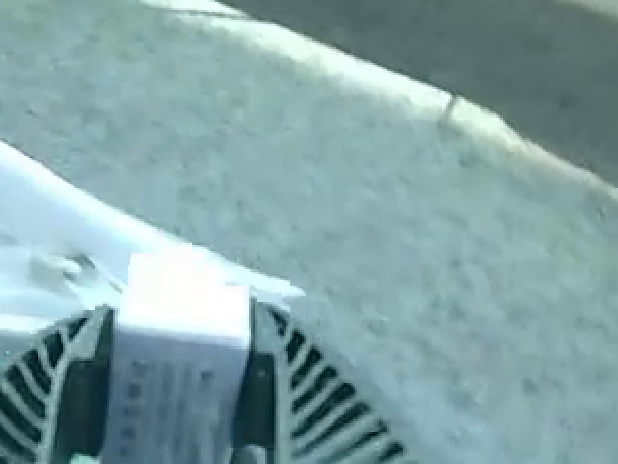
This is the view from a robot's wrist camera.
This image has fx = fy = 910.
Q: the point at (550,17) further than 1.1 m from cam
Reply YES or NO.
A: NO
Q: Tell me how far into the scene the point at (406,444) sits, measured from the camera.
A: about 10.1 cm
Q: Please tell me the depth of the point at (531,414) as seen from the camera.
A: about 35.6 cm
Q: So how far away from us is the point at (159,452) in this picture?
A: about 12.5 cm
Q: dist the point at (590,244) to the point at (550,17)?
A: about 14.3 cm
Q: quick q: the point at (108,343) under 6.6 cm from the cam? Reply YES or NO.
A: NO
